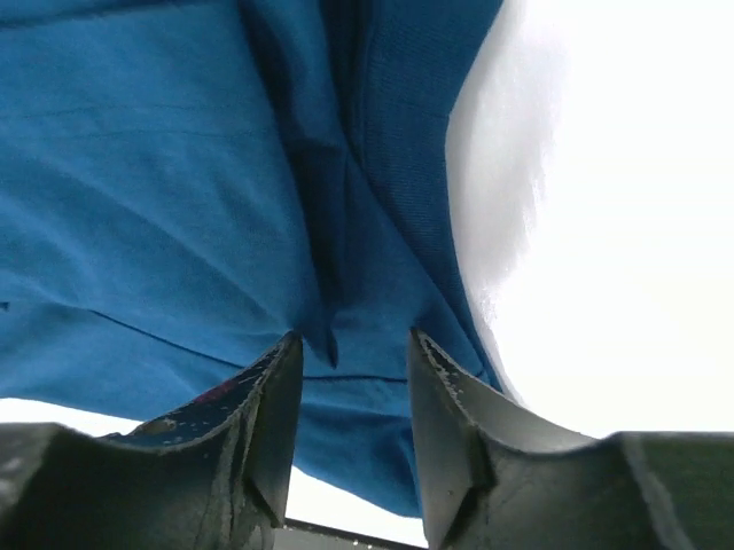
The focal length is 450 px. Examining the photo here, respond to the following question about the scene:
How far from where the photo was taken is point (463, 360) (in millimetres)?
155

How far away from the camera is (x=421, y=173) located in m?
0.125

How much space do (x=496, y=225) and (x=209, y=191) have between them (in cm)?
8.4

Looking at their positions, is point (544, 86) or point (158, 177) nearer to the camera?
point (544, 86)

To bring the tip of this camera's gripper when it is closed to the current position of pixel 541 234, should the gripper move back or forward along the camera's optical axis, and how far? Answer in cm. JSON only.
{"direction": "back", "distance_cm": 2.3}

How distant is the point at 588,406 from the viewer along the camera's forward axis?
156 mm

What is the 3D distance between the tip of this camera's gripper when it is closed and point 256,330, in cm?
3.6

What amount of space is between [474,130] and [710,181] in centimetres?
5.6

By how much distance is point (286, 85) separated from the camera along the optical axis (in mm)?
118

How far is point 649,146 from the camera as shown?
0.341 ft

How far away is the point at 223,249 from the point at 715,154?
13.1 centimetres

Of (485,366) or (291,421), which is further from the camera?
(485,366)

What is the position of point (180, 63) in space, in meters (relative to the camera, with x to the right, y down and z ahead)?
(-0.047, -0.055, 0.113)

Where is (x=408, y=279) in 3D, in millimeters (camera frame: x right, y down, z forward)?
(13, 0, 140)

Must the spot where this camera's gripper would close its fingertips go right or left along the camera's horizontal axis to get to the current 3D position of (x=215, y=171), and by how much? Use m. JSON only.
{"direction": "left", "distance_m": 0.039}

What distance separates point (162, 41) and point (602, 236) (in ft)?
0.408

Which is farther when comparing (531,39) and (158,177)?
(158,177)

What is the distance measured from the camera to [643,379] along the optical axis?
0.142m

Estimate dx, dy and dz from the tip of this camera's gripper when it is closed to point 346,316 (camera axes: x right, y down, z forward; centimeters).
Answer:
(-0.3, -0.7, 0.2)

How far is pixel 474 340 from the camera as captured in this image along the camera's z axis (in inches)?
6.00

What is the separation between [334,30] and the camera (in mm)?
110

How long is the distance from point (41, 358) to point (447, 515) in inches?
9.84

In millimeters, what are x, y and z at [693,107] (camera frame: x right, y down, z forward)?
(71, -37, 97)

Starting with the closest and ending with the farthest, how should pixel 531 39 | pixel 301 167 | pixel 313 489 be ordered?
pixel 531 39 → pixel 301 167 → pixel 313 489

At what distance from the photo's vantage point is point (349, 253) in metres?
0.142

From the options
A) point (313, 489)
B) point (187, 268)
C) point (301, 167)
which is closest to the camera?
point (301, 167)

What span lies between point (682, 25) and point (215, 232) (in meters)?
0.126
